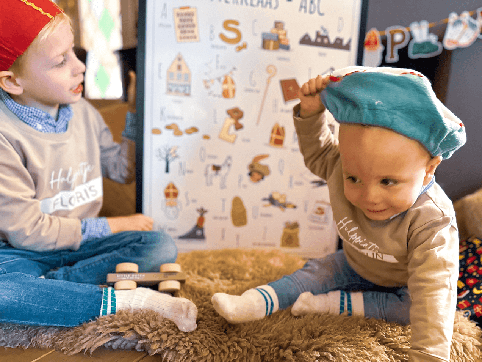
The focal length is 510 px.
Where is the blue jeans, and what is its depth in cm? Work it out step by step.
Location: (345, 282)
Edge pixels: (269, 283), (409, 304)
Apparent size = sqrt((409 - 269)^2 + (304 - 283)^2) = 142 px
Real size: about 26.9 cm
Distance = focal length * real size / apparent size = 510 * 26.9 / 142 = 96.6 cm
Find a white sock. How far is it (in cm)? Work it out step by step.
Location: (151, 303)
Edge pixels: (103, 295), (196, 314)
Apparent size = sqrt((196 - 103)^2 + (314 - 295)^2) = 95 px
Real size: about 16.8 cm
Distance = focal length * real size / apparent size = 510 * 16.8 / 95 = 90.2 cm
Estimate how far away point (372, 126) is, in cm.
77.4
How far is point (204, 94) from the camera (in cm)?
110.6
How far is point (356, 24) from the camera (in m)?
1.100
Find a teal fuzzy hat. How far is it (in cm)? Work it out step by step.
Location: (393, 106)
Edge pixels: (330, 79), (466, 137)
Apparent size = sqrt((466 - 330)^2 + (137 - 79)^2) = 148 px
Real size: about 22.0 cm
Distance = focal length * real size / apparent size = 510 * 22.0 / 148 = 75.8 cm
